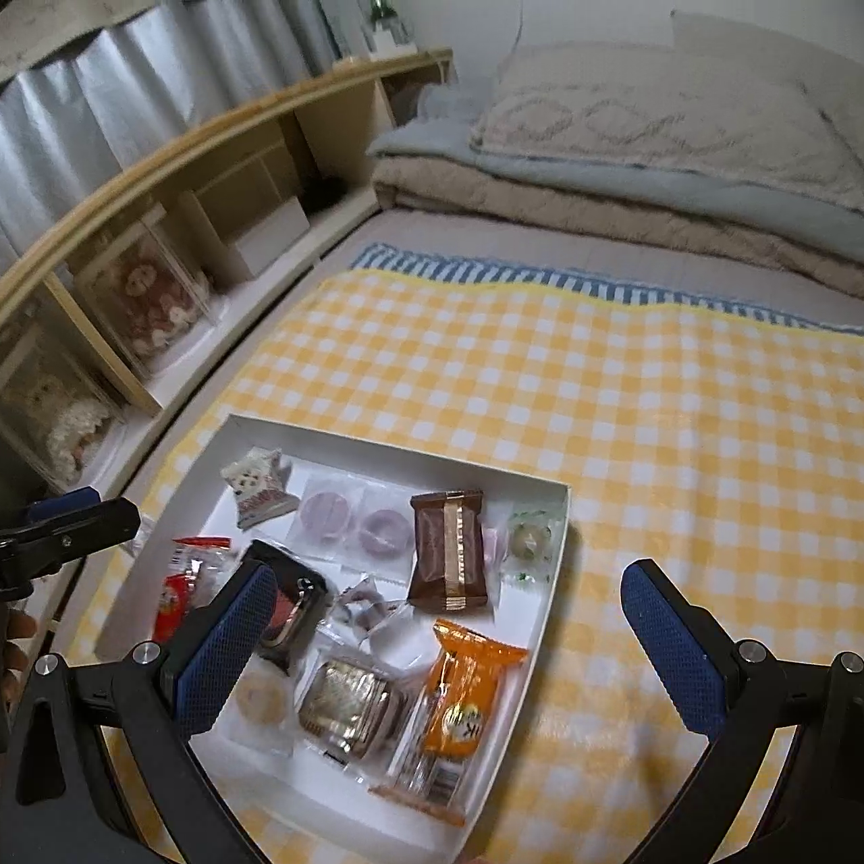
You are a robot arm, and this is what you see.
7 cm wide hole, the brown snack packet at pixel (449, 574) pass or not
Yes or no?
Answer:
Yes
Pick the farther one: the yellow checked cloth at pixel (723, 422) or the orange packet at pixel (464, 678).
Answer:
The yellow checked cloth
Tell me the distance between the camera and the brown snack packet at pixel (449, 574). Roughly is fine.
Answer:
27 cm
